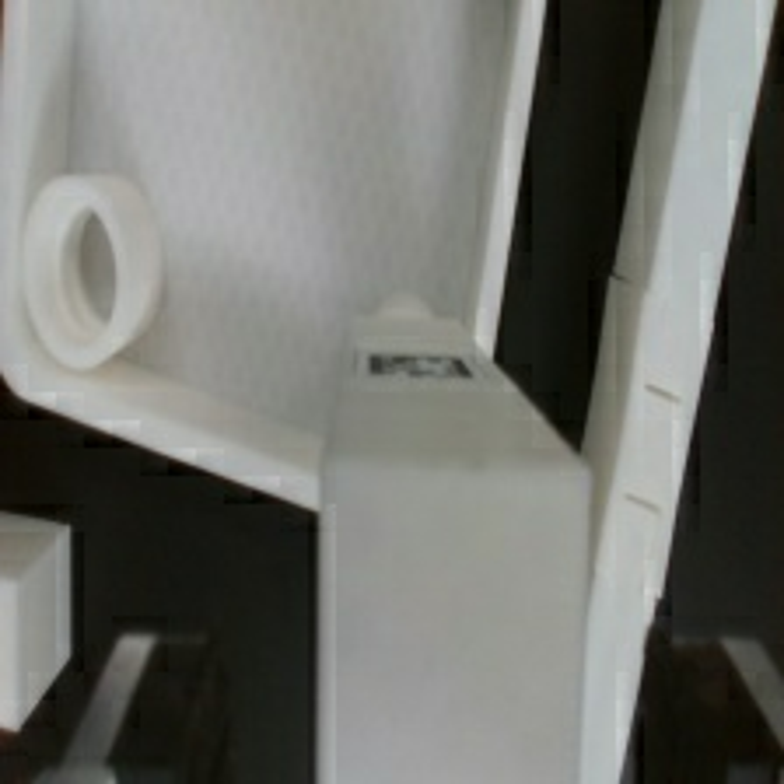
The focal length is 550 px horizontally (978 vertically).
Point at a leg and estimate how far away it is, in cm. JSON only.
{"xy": [456, 561], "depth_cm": 6.4}
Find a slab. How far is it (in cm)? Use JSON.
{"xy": [299, 159], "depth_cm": 18.9}
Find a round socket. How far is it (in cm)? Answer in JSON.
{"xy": [96, 274], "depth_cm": 19.1}
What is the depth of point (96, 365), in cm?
18.4
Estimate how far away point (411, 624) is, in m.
0.065
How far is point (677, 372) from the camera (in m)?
0.165
